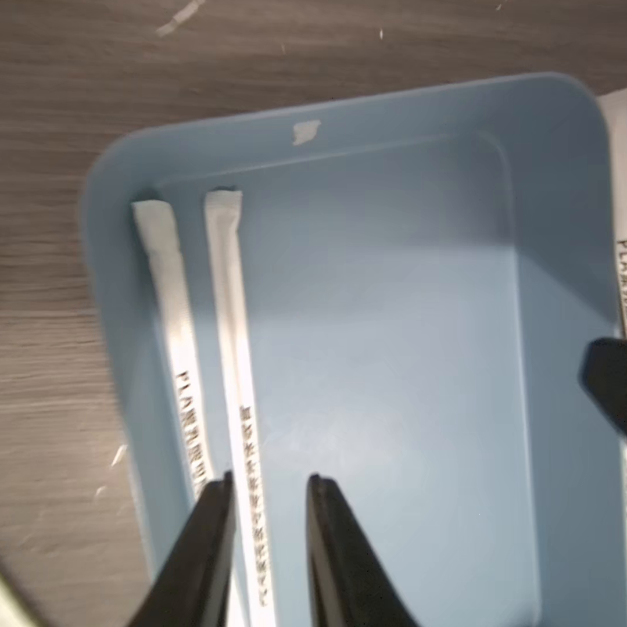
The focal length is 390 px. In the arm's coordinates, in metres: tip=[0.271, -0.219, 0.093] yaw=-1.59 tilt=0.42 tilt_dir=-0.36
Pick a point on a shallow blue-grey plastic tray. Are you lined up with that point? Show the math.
Shallow blue-grey plastic tray: pixel (425, 232)
Going straight down, the gripper lands at: (235, 402)
Offset right in the picture ≈ 0.083 m
Offset up in the picture ≈ 0.067 m
Picture right, in the arm's axes = (cos(yaw), sin(yaw)) = (cos(-1.59), sin(-1.59)) = (-0.019, -1.000)
Picture up, in the arm's axes = (-sin(yaw), cos(yaw)) = (1.000, -0.019)
Move = offset right × picture right + offset up × picture up = 0.083 × (-0.019, -1.000) + 0.067 × (1.000, -0.019) = (0.065, -0.084) m
Target = tip + move = (0.271, -0.219) + (0.065, -0.084) = (0.336, -0.303) m
Distance to move = √(0.065² + (-0.084)²) = 0.106 m
Lined up (within 0.02 m)? 0.106 ≥ 0.02, so no
